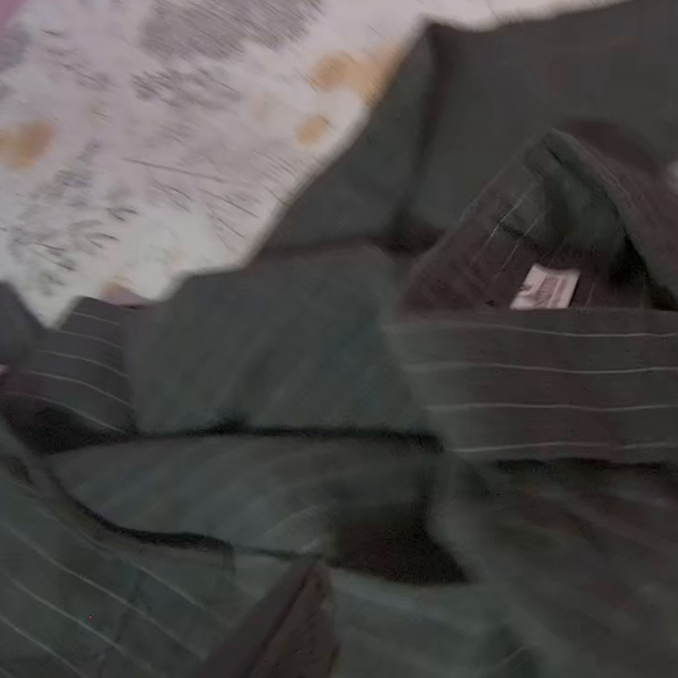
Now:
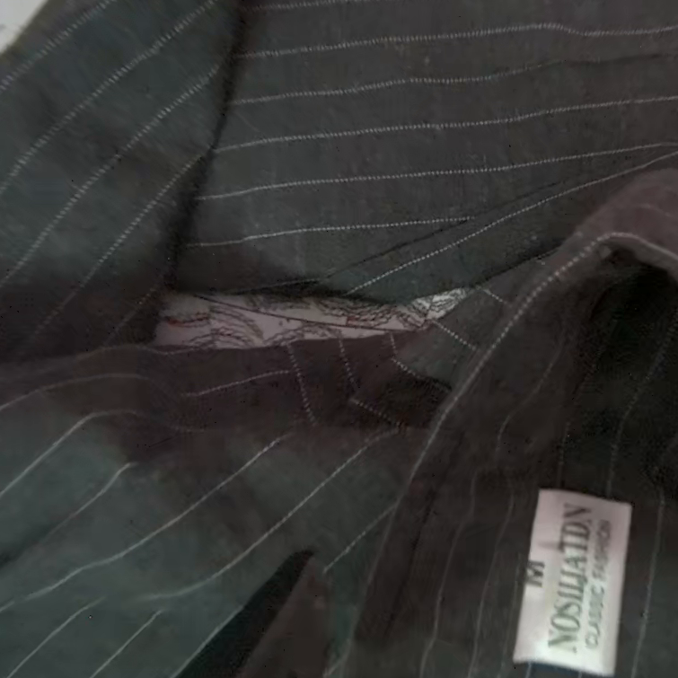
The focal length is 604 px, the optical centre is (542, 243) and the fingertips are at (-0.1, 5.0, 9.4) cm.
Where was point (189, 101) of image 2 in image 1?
[406, 163]
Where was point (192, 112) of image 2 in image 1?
[403, 169]
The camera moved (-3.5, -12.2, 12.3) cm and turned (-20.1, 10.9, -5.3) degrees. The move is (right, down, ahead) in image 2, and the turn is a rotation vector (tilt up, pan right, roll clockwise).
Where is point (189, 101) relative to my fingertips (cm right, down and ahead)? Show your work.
Match in image 1: (406, 163)
Lens distortion: small
With the camera's turn undone = (406, 163) rotated by (20.1, -10.9, 5.3) degrees = (271, -110)
Shift in y = -110 − 101 = -211 px
Pixels from centre = -110 − 243 = -353 px
Depth = (focal length × move down − pixels from centre × move ahead) / shift = (604 × (-12.2) − (-353) × 12.3) / (-211) = (-7368.8 − (-4341.9)) / (-211) = -3026.9 / (-211) = 14.3 cm
Right of the camera ≈ -8.3 cm
Down from the camera ≈ -3.2 cm
Offset = (right, down, depth) − fingertips = (-8.3, -3.2, 14.3) − (-0.1, 5.0, 9.4) = (-8.2, -8.2, 4.9) cm
If I closed now, would that point be between the fingertips? no
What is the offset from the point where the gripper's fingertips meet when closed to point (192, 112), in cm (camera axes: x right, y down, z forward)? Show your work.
Match in image 1: (403, 169)
Lens distortion: small
With the camera's turn undone = (403, 169) rotated by (20.1, -10.9, 5.3) degrees = (268, -103)
Shift in y = -103 − 112 = -215 px
Pixels from centre = -103 − 243 = -346 px
Depth = (focal length × move down − pixels from centre × move ahead) / shift = (604 × (-12.2) − (-346) × 12.3) / (-215) = (-7368.8 − (-4255.8)) / (-215) = -3113 / (-215) = 14.5 cm
Right of the camera ≈ -8.4 cm
Down from the camera ≈ -2.9 cm
Offset = (right, down, depth) − fingertips = (-8.4, -2.9, 14.5) − (-0.1, 5.0, 9.4) = (-8.3, -7.9, 5.1) cm
If I closed now, would that point be between the fingertips? no
